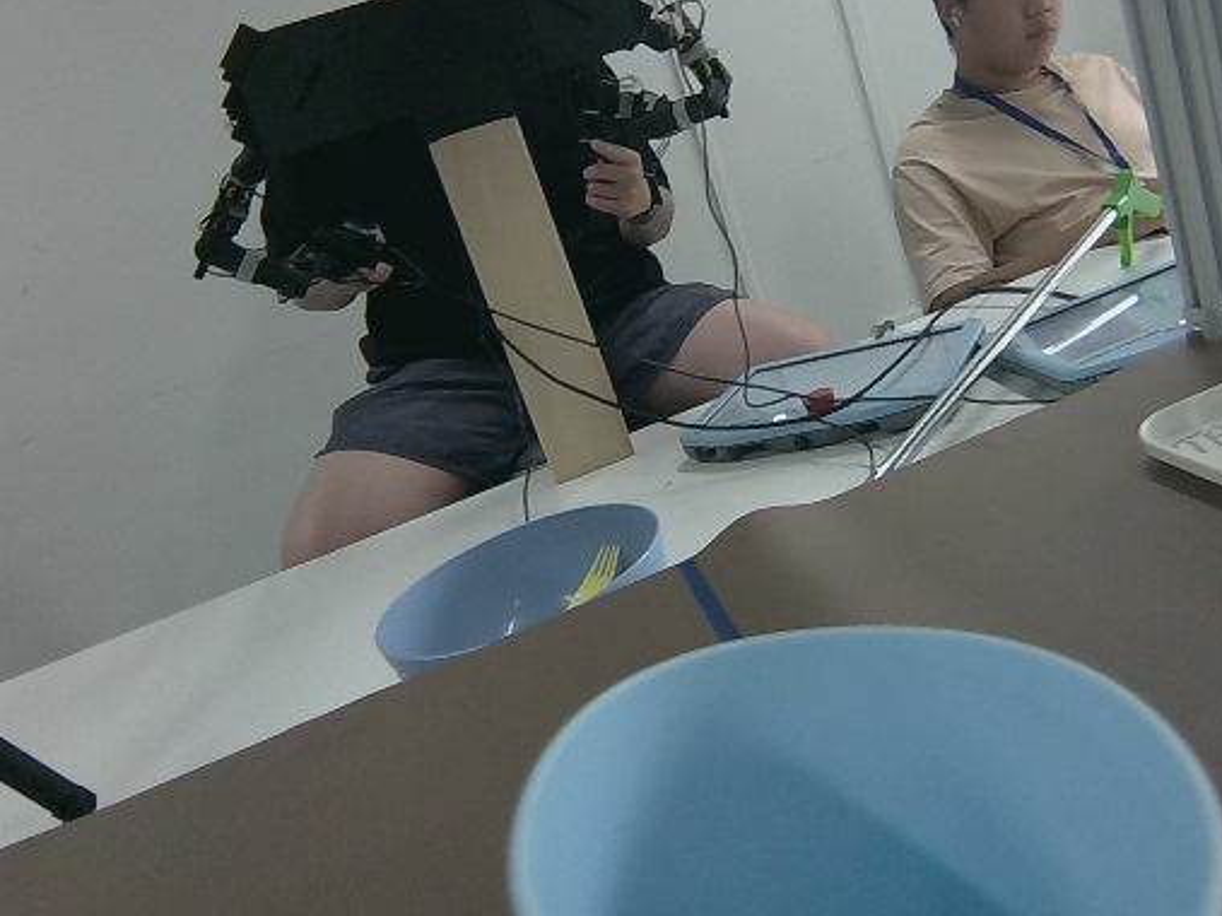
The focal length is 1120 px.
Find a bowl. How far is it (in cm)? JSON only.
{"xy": [507, 584], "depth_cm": 80.6}
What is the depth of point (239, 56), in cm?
108.4
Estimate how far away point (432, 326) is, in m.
1.536
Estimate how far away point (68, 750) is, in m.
0.941
